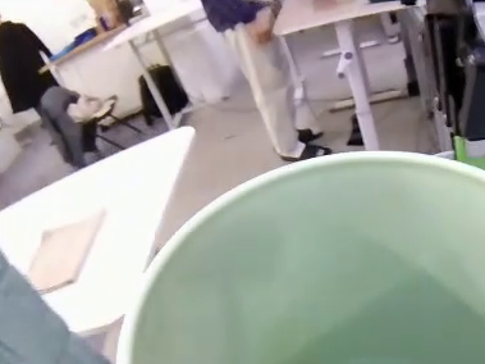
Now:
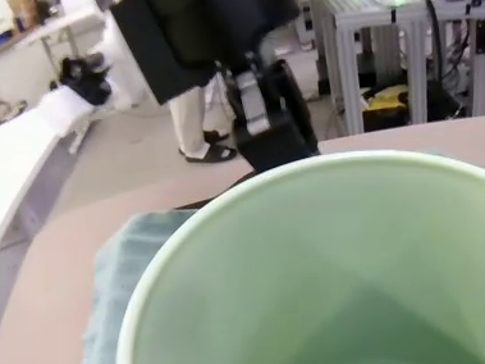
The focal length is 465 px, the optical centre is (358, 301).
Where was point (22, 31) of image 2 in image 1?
[106, 30]
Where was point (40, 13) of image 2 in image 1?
[123, 12]
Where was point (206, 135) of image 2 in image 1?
[300, 133]
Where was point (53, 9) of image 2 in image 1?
[136, 9]
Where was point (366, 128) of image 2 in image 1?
[455, 134]
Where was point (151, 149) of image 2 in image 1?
[246, 146]
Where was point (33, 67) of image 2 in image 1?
[122, 66]
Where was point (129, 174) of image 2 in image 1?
[226, 172]
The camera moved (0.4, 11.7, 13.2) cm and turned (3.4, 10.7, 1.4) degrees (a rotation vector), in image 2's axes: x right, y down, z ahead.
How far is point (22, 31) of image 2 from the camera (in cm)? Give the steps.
Same point in image 1: (106, 30)
Lens distortion: too large to triangulate
Estimated depth ~ 242.4 cm
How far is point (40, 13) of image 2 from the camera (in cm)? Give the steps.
Same point in image 1: (123, 12)
Lens distortion: too large to triangulate
Estimated depth ~ 242.1 cm
